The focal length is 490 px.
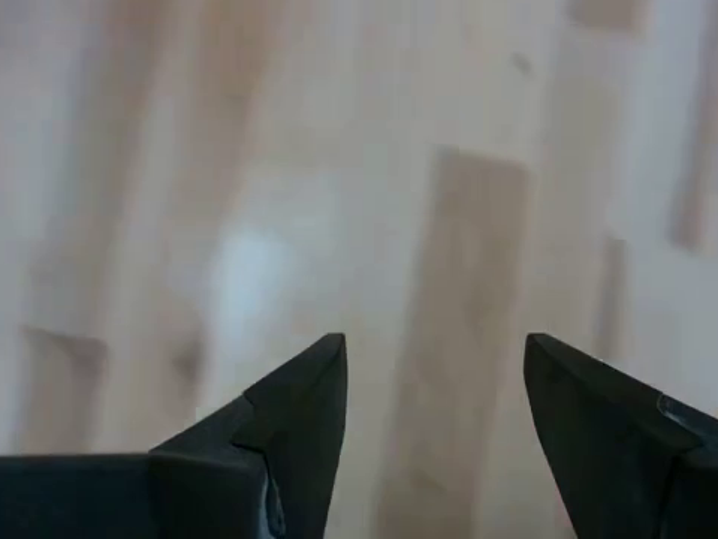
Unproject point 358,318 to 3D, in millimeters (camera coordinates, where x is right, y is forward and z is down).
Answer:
(0, 226, 23)

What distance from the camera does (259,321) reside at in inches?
8.92

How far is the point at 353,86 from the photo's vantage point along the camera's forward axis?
0.23 m

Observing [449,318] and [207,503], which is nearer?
[207,503]

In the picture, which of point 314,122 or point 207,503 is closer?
point 207,503

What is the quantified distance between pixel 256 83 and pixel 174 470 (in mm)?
219

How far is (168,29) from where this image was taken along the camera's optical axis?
0.760 ft

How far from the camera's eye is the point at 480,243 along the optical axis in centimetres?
22.7

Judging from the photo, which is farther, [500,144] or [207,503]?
[500,144]

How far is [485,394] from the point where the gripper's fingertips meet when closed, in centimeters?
13.0

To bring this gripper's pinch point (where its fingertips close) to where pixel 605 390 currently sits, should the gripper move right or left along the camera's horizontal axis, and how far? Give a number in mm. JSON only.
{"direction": "right", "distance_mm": 21}

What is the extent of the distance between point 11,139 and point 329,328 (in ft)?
0.55

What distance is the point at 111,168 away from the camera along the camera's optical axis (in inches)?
9.03

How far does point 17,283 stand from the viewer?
228 millimetres

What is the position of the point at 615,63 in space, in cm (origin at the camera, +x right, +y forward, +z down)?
(12.6, 23.0, -10.1)

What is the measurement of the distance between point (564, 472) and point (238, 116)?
204 millimetres

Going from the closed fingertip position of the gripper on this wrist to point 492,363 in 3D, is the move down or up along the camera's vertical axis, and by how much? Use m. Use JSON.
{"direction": "down", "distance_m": 0.024}

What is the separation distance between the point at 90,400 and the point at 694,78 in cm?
32.7

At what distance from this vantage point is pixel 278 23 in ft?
0.76

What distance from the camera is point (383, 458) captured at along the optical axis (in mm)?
224

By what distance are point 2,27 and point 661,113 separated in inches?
12.35

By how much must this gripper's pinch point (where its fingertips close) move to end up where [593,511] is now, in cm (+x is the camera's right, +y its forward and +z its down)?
(2.0, -3.3, 1.9)

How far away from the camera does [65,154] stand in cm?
23.0

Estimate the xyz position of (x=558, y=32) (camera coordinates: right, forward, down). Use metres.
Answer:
(0.098, 0.230, -0.116)

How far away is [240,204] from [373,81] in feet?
0.28
